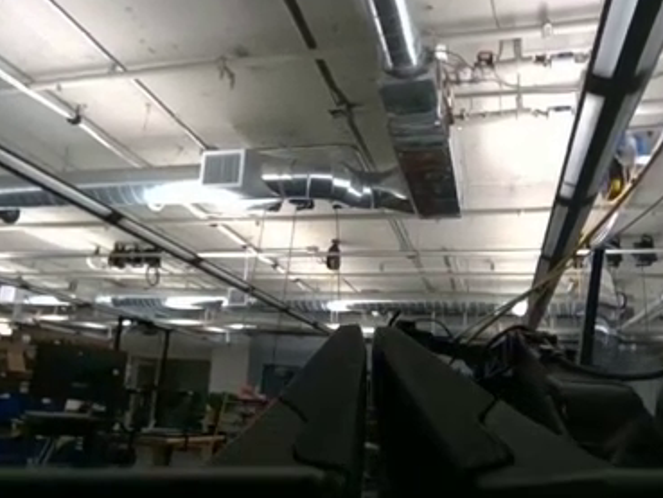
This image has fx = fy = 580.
<question>Between point [189, 115] and point [636, 344], what's closest to the camera?</question>
<answer>Point [189, 115] is closest.</answer>
<question>At what distance from the camera does point [194, 126] appear?</question>
<answer>3.12m, roughly.</answer>
<question>Of point [335, 6] and point [338, 245], is the latter farther from the camera?</question>
<answer>Yes.</answer>
<question>distance point [335, 6] and point [194, 126]</question>
<answer>They're about 1.16m apart.</answer>
<question>What's the camera depth reading for point [396, 272]?</question>
<answer>Roughly 4.76m.</answer>
<question>What's the depth of point [403, 297] in this frame?</question>
<answer>I'd say 4.73m.</answer>
